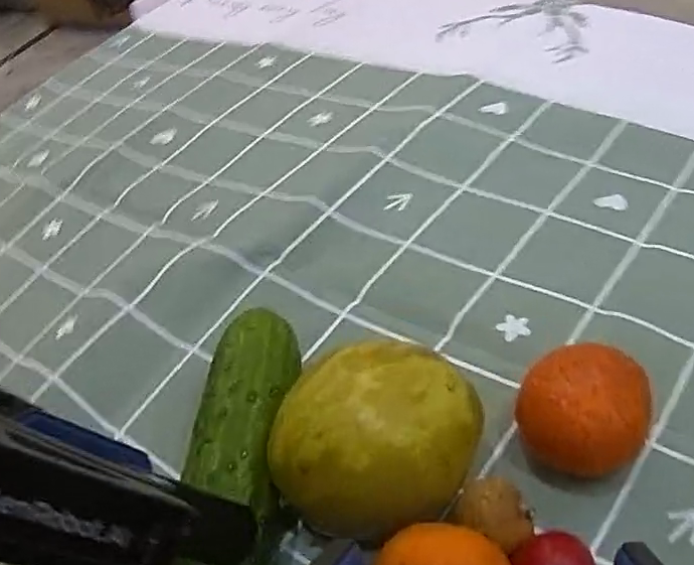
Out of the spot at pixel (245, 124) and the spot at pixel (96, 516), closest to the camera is the spot at pixel (96, 516).
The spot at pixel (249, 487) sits 241 millimeters from the camera.
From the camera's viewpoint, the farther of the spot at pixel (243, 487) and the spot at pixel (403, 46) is the spot at pixel (403, 46).
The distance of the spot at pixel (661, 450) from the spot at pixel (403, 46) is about 360 millimeters.
